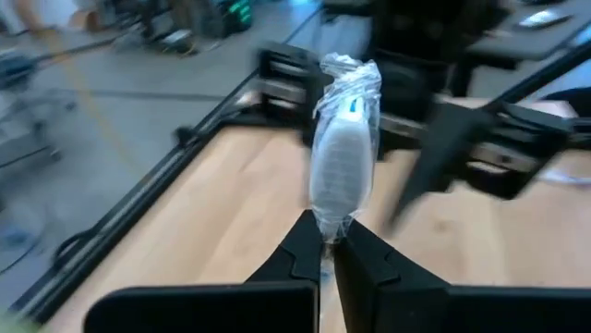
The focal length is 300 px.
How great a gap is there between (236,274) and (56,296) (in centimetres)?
23.0

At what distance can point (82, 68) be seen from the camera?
407.1 cm

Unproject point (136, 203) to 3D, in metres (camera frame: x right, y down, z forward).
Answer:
(-0.270, 0.056, 0.498)

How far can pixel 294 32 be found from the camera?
404.9cm

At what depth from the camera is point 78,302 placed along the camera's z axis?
1.264 feet

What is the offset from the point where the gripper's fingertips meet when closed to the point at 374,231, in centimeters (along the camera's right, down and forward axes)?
(9.8, 6.8, 31.2)

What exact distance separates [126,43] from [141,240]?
208.52 inches

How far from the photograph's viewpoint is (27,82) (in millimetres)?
2752

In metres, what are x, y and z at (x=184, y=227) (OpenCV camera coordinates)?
(-0.179, 0.090, 0.469)

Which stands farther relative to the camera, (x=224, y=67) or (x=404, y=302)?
(x=224, y=67)

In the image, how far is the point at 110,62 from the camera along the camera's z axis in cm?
419.6

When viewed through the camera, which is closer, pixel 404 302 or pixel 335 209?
pixel 404 302

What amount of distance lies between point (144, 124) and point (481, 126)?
2.919 m

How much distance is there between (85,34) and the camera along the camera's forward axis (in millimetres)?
5096

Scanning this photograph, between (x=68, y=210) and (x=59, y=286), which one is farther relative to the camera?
(x=68, y=210)

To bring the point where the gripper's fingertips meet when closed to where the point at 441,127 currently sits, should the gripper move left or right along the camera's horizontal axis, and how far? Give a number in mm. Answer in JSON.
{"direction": "right", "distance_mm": 63}

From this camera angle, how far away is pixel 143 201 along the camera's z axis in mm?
502

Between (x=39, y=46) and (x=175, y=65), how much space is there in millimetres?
2633

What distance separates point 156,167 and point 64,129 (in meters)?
1.373

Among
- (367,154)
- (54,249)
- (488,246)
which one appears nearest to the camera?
(367,154)

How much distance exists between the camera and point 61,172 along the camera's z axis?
2.195 meters

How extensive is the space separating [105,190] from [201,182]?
1.797 meters

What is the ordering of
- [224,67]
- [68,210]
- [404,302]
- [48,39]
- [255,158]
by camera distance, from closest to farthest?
[404,302] < [255,158] < [68,210] < [224,67] < [48,39]

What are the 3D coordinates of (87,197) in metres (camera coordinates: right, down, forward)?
(-1.371, 0.182, 1.929)

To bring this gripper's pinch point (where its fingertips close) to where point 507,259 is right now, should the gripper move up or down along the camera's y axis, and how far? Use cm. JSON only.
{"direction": "down", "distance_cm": 9.2}

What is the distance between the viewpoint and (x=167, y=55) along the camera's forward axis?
4174mm

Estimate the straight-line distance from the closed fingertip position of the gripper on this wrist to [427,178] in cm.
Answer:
6.0
